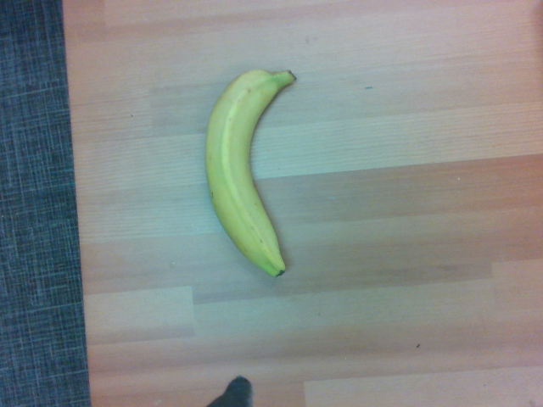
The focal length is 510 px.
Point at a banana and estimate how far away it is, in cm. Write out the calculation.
Pixel: (240, 106)
Edges: (242, 253), (253, 70)
Span in pixels = √((253 - 242)² + (253 - 70)²) = 183 px
Physical span ≈ 14.6 cm
Depth = focal length · physical span / span in pixels = 510 · 14.6 / 183 = 40.7 cm
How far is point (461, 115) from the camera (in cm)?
42.2
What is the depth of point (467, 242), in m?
0.414
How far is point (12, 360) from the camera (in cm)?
45.0
